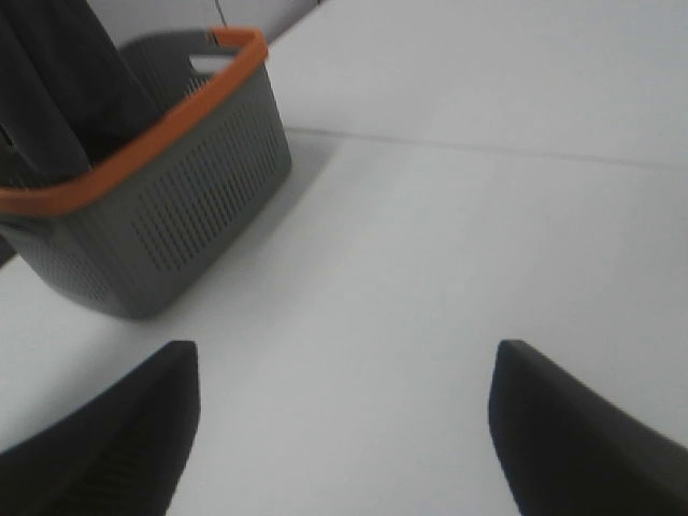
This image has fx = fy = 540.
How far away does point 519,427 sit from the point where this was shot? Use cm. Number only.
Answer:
10.5
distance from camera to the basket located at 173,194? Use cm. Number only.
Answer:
56.2
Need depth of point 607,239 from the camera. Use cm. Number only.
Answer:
54.4
